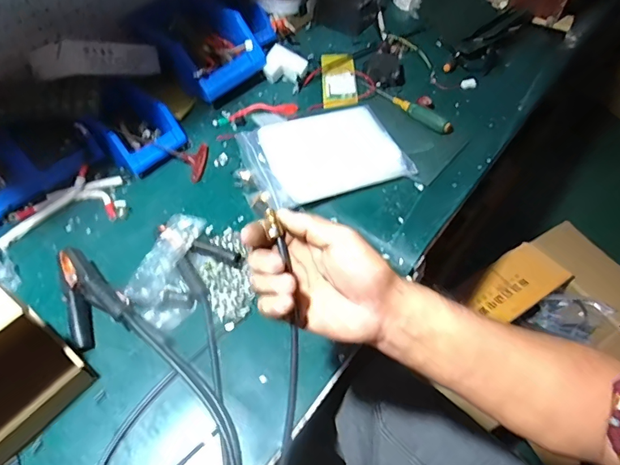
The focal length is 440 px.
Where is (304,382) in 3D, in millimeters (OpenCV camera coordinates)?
(-7, 192, 572)

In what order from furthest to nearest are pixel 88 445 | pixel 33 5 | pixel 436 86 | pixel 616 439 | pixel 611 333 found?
pixel 611 333 > pixel 436 86 > pixel 33 5 > pixel 88 445 > pixel 616 439

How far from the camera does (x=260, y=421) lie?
0.547m

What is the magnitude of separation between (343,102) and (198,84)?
0.284 meters

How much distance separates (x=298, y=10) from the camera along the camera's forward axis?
0.980m

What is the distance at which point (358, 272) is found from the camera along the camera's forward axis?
14.22 inches

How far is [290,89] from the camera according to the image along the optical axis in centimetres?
93.6

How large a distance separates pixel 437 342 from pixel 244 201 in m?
0.457

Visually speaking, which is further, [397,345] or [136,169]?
[136,169]

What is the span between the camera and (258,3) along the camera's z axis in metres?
0.956

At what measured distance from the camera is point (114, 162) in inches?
30.89

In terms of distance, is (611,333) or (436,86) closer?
(436,86)

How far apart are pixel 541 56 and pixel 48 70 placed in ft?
3.547

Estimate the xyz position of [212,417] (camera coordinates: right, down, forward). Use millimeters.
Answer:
(-119, 227, 549)

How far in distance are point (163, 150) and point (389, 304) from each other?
55.0cm

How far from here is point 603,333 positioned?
1.148 m

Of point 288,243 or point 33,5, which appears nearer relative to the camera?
point 288,243

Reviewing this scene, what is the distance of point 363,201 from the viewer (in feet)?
2.462

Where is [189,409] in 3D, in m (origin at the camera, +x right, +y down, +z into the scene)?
(-0.150, 0.222, 0.558)

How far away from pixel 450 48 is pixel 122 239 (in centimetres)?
79.8

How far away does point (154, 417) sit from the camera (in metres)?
0.551

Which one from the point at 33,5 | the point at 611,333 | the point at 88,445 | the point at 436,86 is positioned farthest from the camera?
the point at 611,333

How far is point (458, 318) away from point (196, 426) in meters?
0.358
